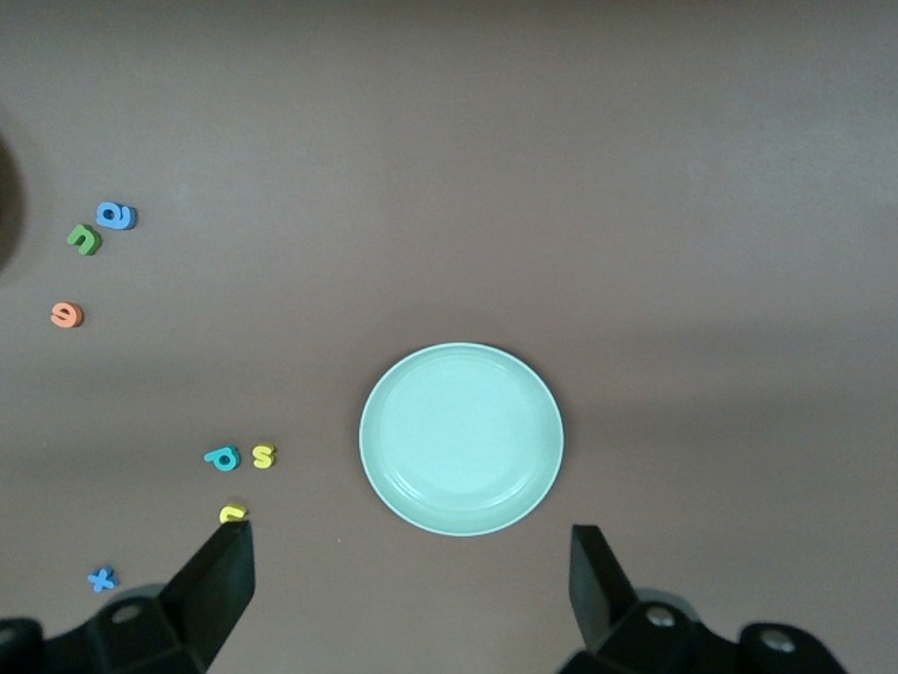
The lateral correction needed for the blue plate @ (459, 434) is to the right.
The forward distance from the fingertips along the gripper's axis to the blue plate @ (459, 434) is 14.9 in.
